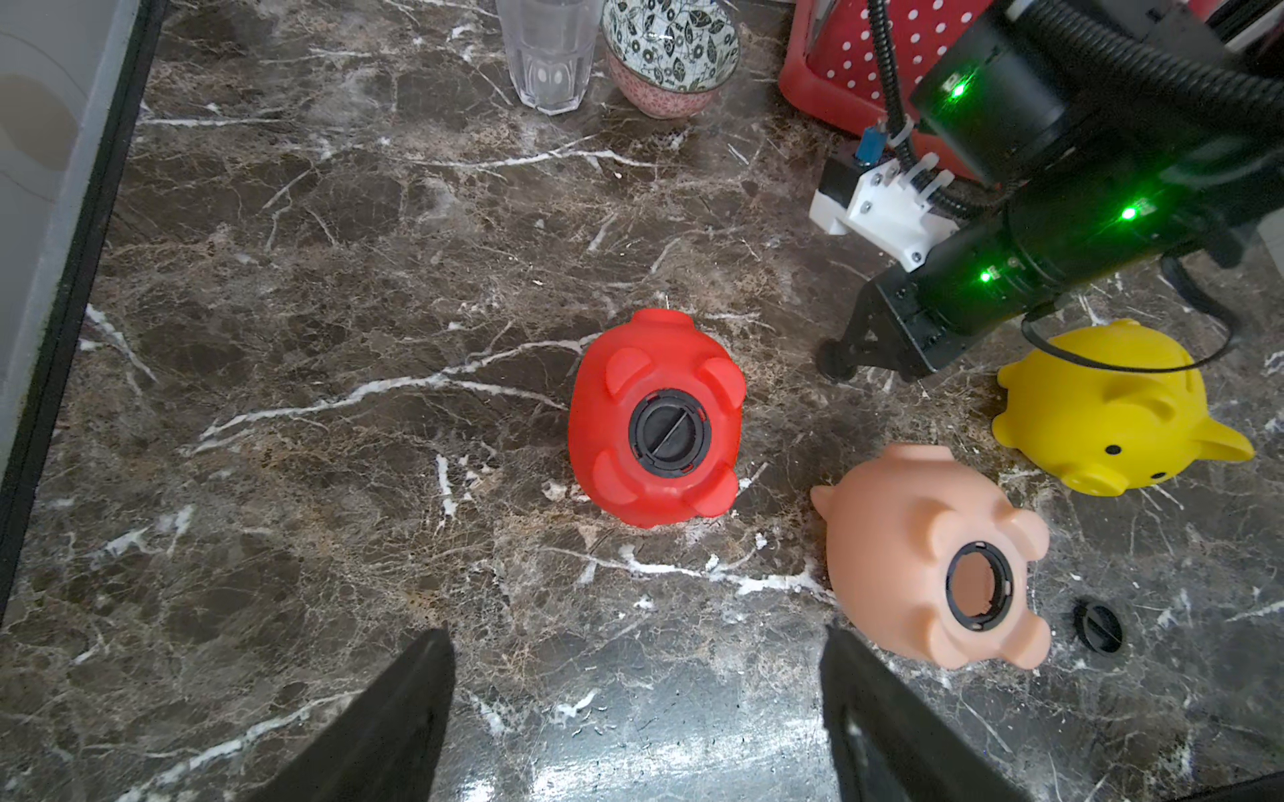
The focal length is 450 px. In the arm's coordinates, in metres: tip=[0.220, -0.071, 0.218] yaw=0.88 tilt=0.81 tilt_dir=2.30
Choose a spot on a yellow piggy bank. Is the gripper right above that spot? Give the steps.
Yellow piggy bank: pixel (1112, 430)
Going straight down, the gripper lands at: (585, 593)
Gap right in the picture ≈ 0.344 m
Gap up in the picture ≈ 0.096 m
Picture right, in the arm's axes = (cos(yaw), sin(yaw)) = (cos(0.88), sin(0.88)) = (0.637, 0.771)
Picture up, in the arm's axes = (-sin(yaw), cos(yaw)) = (-0.771, 0.637)
Move = gap right × picture right + gap up × picture up = 0.344 × (0.637, 0.771) + 0.096 × (-0.771, 0.637) = (0.145, 0.326) m
New position = tip + move = (0.220, -0.071) + (0.145, 0.326) = (0.365, 0.255) m
Distance to move = √(0.145² + 0.326²) = 0.357 m
Lined up (within 0.02 m)? 0.357 ≥ 0.02, so no
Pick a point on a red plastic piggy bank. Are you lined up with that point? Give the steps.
Red plastic piggy bank: pixel (657, 402)
Going straight down, the gripper lands at: (585, 593)
Gap right in the picture ≈ 0.029 m
Gap up in the picture ≈ 0.092 m
Picture right, in the arm's axes = (cos(yaw), sin(yaw)) = (cos(0.88), sin(0.88)) = (0.637, 0.771)
Picture up, in the arm's axes = (-sin(yaw), cos(yaw)) = (-0.771, 0.637)
Move = gap right × picture right + gap up × picture up = 0.029 × (0.637, 0.771) + 0.092 × (-0.771, 0.637) = (-0.052, 0.081) m
New position = tip + move = (0.220, -0.071) + (-0.052, 0.081) = (0.168, 0.010) m
Distance to move = √((-0.052)² + 0.081²) = 0.096 m
Lined up (within 0.02 m)? 0.096 ≥ 0.02, so no
